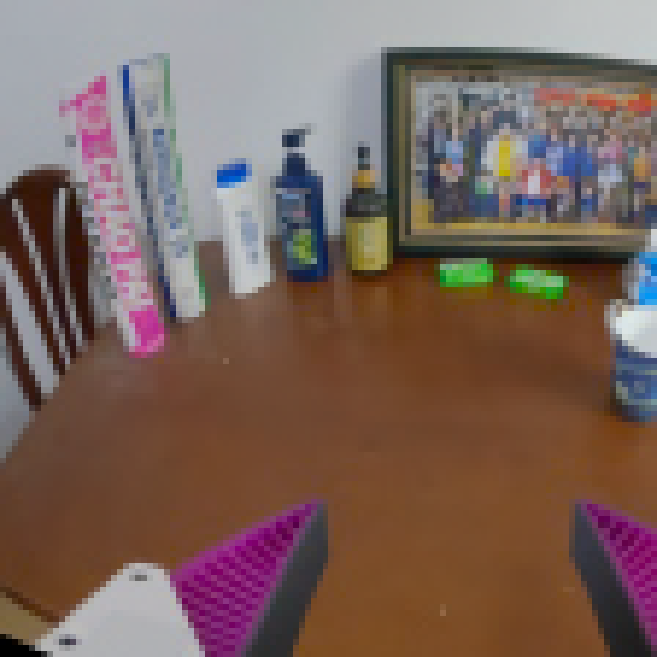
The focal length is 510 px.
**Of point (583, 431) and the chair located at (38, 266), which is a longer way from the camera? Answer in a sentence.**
Of point (583, 431) and the chair located at (38, 266), the one farther from the camera is the chair located at (38, 266).

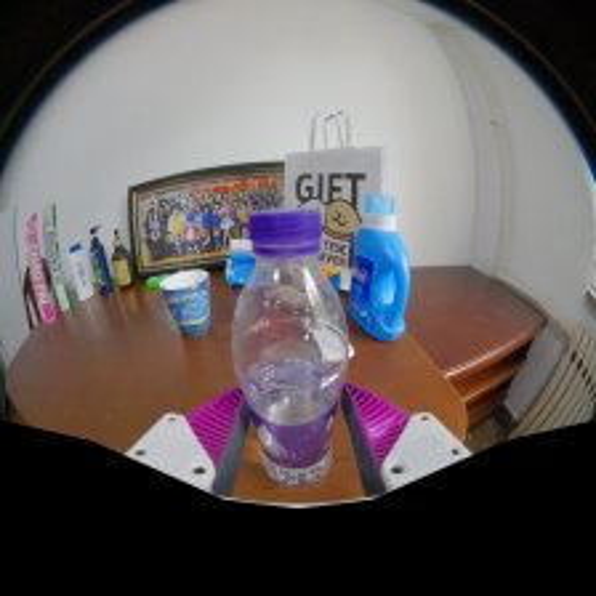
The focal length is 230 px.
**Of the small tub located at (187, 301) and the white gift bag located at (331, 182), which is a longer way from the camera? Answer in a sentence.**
Of the small tub located at (187, 301) and the white gift bag located at (331, 182), the one farther from the camera is the white gift bag.

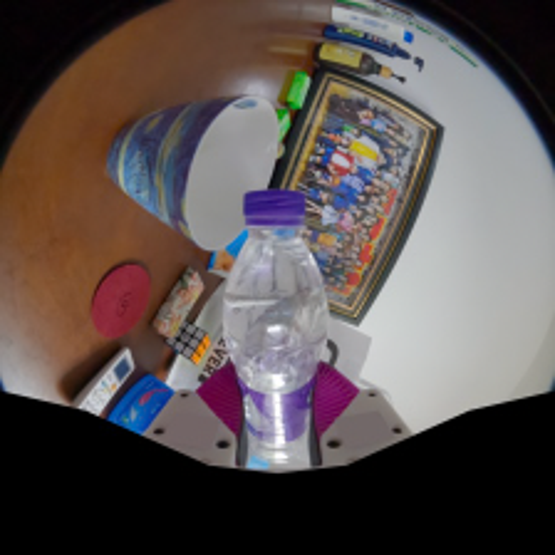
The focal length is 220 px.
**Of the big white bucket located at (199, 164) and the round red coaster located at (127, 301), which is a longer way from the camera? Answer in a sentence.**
Of the big white bucket located at (199, 164) and the round red coaster located at (127, 301), the one farther from the camera is the round red coaster.

